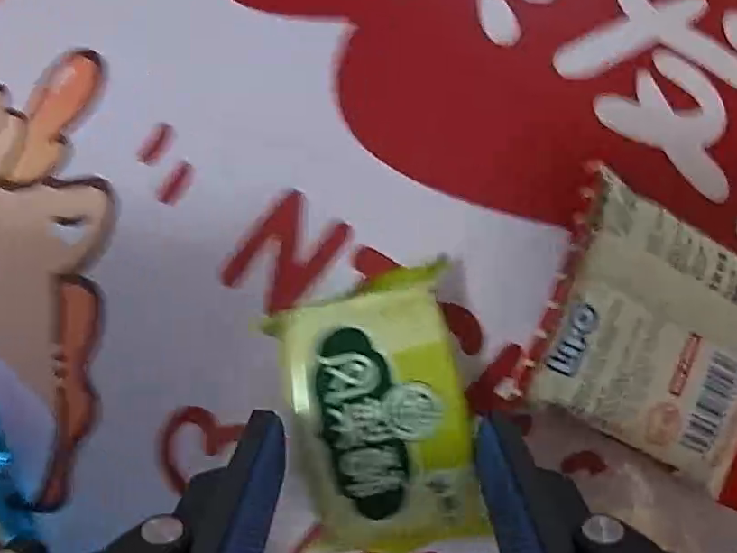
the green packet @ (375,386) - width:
38 millimetres
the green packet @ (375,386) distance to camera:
119 millimetres
